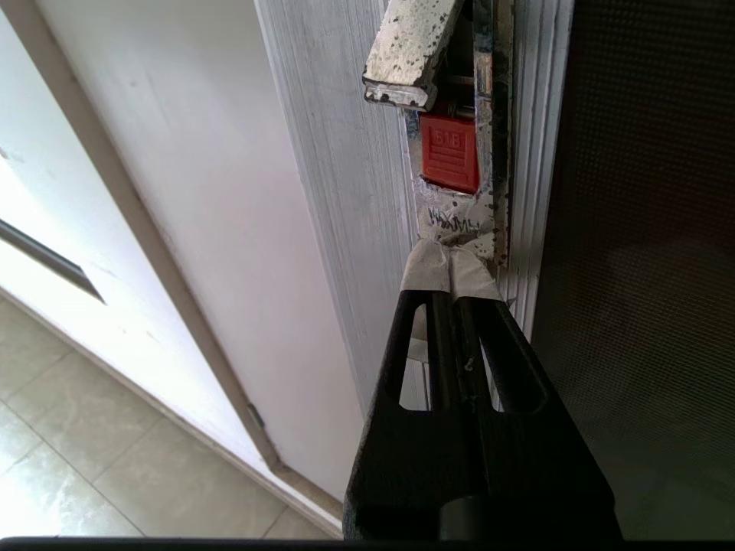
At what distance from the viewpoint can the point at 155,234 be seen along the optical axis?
870 millimetres

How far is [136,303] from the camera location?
111.7 cm

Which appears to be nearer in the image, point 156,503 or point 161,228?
point 161,228

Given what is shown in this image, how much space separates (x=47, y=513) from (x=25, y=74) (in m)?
1.457

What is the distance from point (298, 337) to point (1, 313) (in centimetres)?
218.3

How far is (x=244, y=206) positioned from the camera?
0.629 m

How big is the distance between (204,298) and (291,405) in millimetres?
275

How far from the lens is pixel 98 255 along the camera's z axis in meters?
1.058

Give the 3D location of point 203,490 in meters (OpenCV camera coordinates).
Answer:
(-0.506, 0.664, 1.579)

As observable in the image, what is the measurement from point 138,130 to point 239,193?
0.608 ft

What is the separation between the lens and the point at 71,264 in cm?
155.9

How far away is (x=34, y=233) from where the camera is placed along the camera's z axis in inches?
63.22

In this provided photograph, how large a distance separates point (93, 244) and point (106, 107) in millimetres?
416

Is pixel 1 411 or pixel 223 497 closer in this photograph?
pixel 223 497

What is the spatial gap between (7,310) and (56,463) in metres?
0.951

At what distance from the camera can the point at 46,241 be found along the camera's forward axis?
1.587 meters

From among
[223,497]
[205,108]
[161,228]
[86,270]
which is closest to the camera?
[205,108]

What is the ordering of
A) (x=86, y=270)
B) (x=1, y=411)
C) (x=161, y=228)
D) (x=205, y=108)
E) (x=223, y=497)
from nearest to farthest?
(x=205, y=108), (x=161, y=228), (x=86, y=270), (x=223, y=497), (x=1, y=411)

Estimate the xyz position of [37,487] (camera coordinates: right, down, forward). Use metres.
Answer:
(-1.064, 0.684, 1.686)

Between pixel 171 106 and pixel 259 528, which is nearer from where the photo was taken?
pixel 171 106

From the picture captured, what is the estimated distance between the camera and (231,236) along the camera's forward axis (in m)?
0.705

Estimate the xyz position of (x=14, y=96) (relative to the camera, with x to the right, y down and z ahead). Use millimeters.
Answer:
(-522, -267, 780)

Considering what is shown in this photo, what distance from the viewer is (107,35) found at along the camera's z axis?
584 mm
